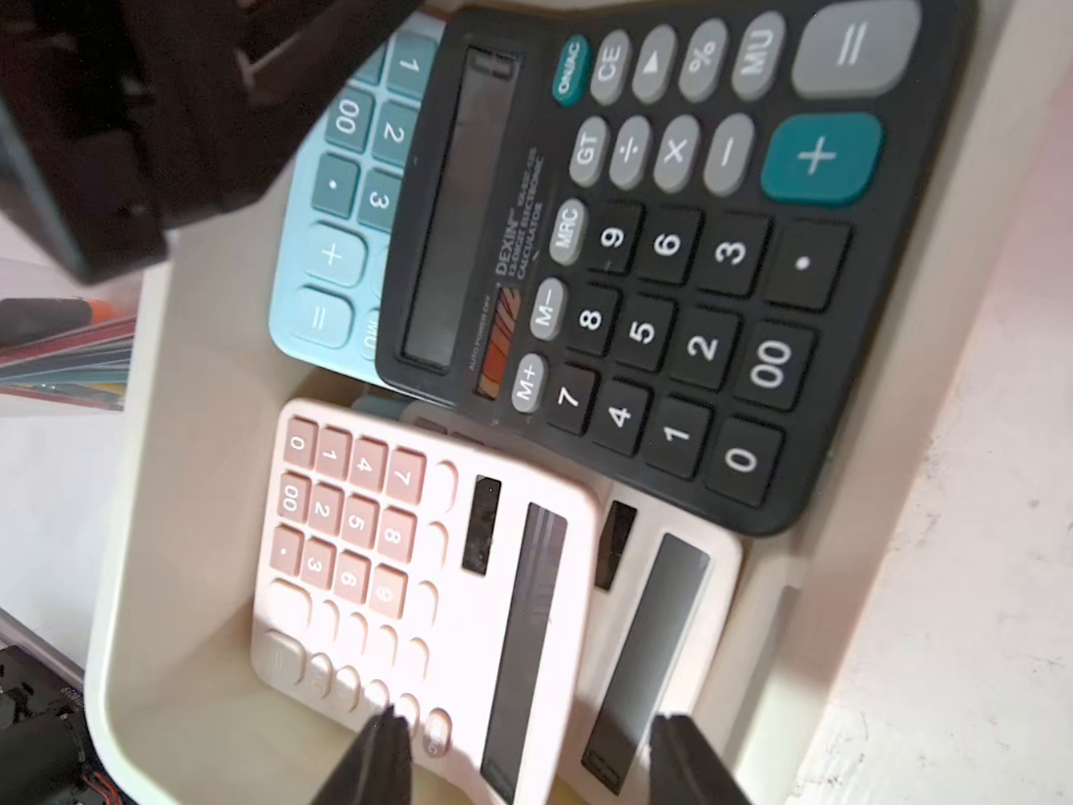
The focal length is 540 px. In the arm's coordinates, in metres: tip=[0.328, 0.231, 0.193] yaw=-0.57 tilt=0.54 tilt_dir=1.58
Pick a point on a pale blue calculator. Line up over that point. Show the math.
Pale blue calculator: at (331, 212)
Spot straight below the gripper: (639, 579)
Gap right in the image ≈ -0.104 m
Gap up in the image ≈ 0.126 m
Image right, in the arm's axes = (cos(yaw), sin(yaw)) = (cos(-0.57), sin(-0.57)) = (0.842, -0.540)
Image up, in the arm's axes = (-sin(yaw), cos(yaw)) = (0.540, 0.842)
Move = gap right · image right + gap up · image up = -0.104 · (0.842, -0.540) + 0.126 · (0.540, 0.842) = (-0.020, 0.162) m
New position = tip + move = (0.328, 0.231) + (-0.020, 0.162) = (0.308, 0.393) m
Length of the move = √((-0.020)² + 0.162²) = 0.163 m
Lined up before moving (within 0.02 m)? 0.163 ≥ 0.02, so no
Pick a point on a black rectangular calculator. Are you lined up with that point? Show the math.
Black rectangular calculator: at (631, 252)
Spot straight below the gripper: (639, 579)
Gap right in the image ≈ 0.005 m
Gap up in the image ≈ 0.099 m
Image right, in the arm's axes = (cos(yaw), sin(yaw)) = (cos(-0.57), sin(-0.57)) = (0.842, -0.540)
Image up, in the arm's axes = (-sin(yaw), cos(yaw)) = (0.540, 0.842)
Move = gap right · image right + gap up · image up = 0.005 · (0.842, -0.540) + 0.099 · (0.540, 0.842) = (0.058, 0.081) m
New position = tip + move = (0.328, 0.231) + (0.058, 0.081) = (0.386, 0.312) m
Length of the move = √(0.058² + 0.081²) = 0.100 m
Lined up (within 0.02 m)? 0.100 ≥ 0.02, so no
